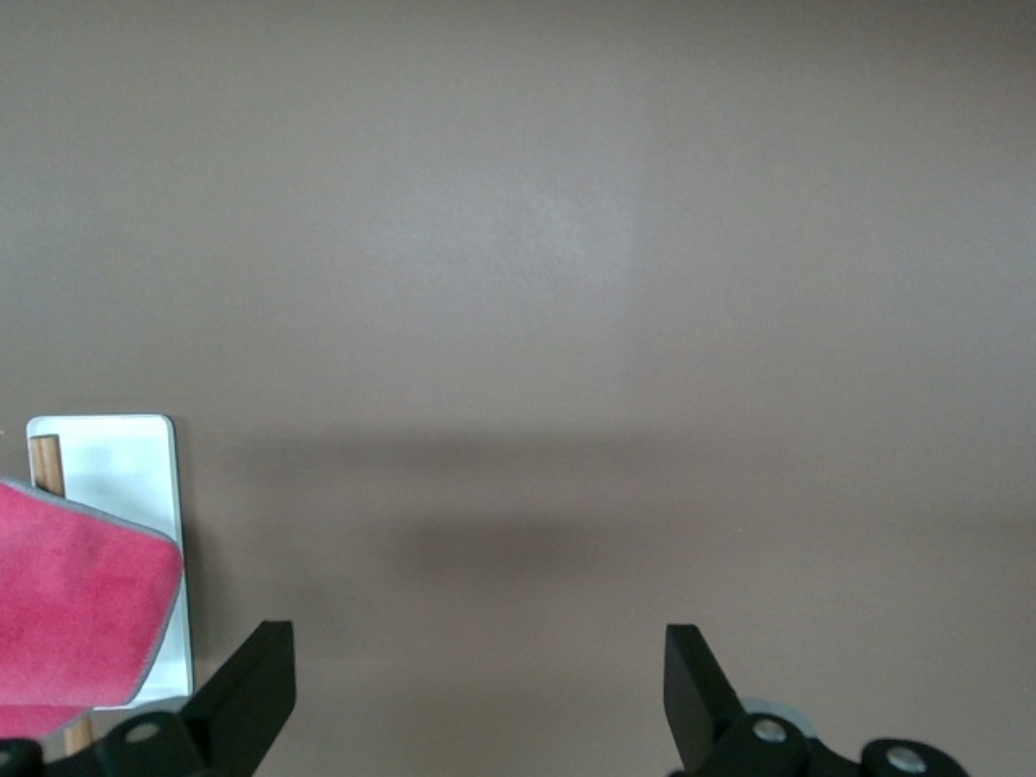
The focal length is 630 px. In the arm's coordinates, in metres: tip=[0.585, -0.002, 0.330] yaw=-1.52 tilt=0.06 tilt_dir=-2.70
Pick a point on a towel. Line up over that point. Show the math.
Towel: pixel (88, 578)
Spot straight below the gripper: (500, 414)
Gap right in the image ≈ -0.261 m
Gap up in the image ≈ -0.080 m
Image right, in the arm's axes = (cos(yaw), sin(yaw)) = (cos(-1.52), sin(-1.52)) = (0.051, -0.999)
Image up, in the arm's axes = (-sin(yaw), cos(yaw)) = (0.999, 0.051)
Move = gap right * image right + gap up * image up = -0.261 * (0.051, -0.999) + (-0.080) * (0.999, 0.051) = (-0.093, 0.257) m
New position = tip + move = (0.585, -0.002) + (-0.093, 0.257) = (0.492, 0.255) m
Length of the move = sqrt((-0.093)^2 + 0.257^2) = 0.273 m
Lined up before moving (within 0.02 m)? 0.273 >= 0.02, so no
